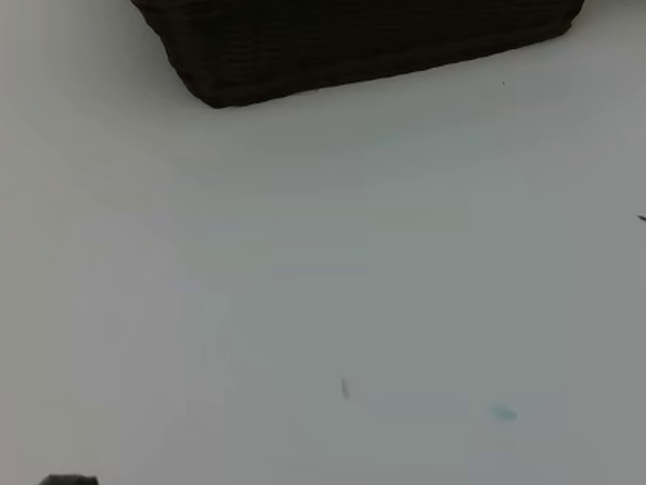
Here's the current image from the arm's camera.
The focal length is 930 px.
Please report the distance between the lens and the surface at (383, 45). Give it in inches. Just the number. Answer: 20.8
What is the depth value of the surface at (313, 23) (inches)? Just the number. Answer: 19.6
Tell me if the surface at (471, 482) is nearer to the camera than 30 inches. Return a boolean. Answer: True
